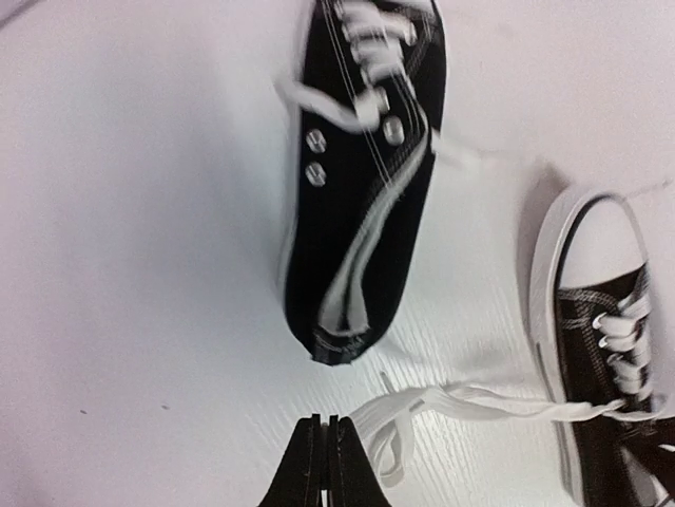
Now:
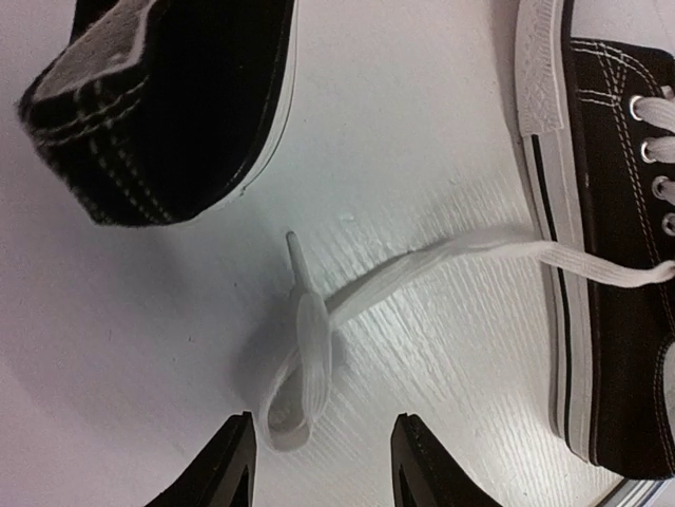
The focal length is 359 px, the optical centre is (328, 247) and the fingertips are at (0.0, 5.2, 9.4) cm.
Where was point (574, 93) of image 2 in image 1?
[559, 322]
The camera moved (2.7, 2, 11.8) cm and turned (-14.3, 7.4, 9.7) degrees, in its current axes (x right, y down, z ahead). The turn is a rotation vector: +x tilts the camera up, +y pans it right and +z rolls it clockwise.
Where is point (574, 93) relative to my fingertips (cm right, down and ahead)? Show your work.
In image 1: (559, 322)
Lens distortion: too large to triangulate
Depth ≈ 9.5 cm
Right of the camera ≈ 8.4 cm
Down from the camera ≈ -5.3 cm
Offset = (right, down, depth) - fingertips = (8.4, -5.3, 9.5) - (0.0, 5.2, 9.4) = (8.4, -10.5, 0.1) cm
Between the fingers? no
